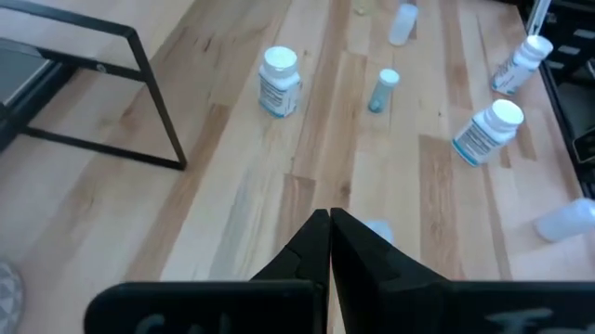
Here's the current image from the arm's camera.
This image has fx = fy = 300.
### If this photo were flipped left to right, would the small pale-blue bottle located at column 389, row 78 appear to the right or left of the white bottle located at column 488, row 133?
right

### If the small pale-blue bottle located at column 389, row 78 is nudged a bit to the right in the camera view, does the horizontal gap between it and the white bottle located at column 488, row 133 shrink?
yes

